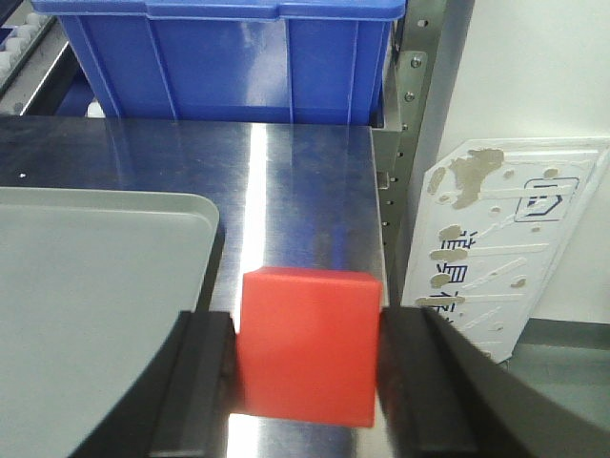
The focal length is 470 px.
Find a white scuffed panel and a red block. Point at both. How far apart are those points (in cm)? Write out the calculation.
White scuffed panel: at (506, 230), depth ~ 91.6 cm
Red block: at (307, 346), depth ~ 10.9 cm
Gap in the image plane ~ 39.0 cm
Depth gap = 91.6 - 10.9 = 80.7 cm
Distance = sqrt(gap in the image plane**2 + depth gap**2) = sqrt(39.0**2 + 80.7**2) = 89.6 cm
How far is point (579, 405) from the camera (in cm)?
115.4
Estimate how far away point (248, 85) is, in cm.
52.5
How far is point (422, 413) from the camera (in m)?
0.084
